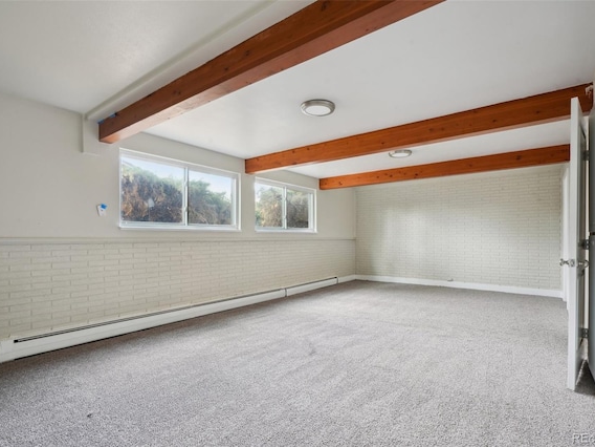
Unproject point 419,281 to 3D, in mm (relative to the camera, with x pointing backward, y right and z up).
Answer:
(-7754, 2930, -1395)

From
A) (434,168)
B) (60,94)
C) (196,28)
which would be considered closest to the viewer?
(196,28)

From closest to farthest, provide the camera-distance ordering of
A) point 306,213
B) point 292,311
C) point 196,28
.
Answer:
point 196,28
point 292,311
point 306,213

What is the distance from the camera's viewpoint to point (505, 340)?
351cm

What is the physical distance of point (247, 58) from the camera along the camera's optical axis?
2.18 metres

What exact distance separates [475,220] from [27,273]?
7541 mm

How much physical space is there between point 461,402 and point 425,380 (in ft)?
1.19

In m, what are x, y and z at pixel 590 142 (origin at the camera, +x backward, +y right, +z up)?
(-2.62, 2.40, 0.66)

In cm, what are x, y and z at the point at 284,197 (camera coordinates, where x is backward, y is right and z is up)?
(-679, -27, 53)

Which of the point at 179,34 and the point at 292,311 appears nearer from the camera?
the point at 179,34

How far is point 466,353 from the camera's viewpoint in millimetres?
3136

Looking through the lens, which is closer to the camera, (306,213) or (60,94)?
(60,94)

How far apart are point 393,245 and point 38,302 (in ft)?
22.9

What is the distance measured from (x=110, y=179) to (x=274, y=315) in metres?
2.75

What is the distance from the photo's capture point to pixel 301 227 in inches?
287

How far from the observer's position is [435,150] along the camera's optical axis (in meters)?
5.01

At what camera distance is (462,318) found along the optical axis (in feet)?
14.7

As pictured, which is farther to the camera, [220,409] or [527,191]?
[527,191]

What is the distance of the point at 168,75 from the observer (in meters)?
2.72

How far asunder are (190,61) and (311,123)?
170 centimetres

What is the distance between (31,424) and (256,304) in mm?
3578

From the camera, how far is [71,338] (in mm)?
3444

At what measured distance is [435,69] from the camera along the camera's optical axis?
2.58m
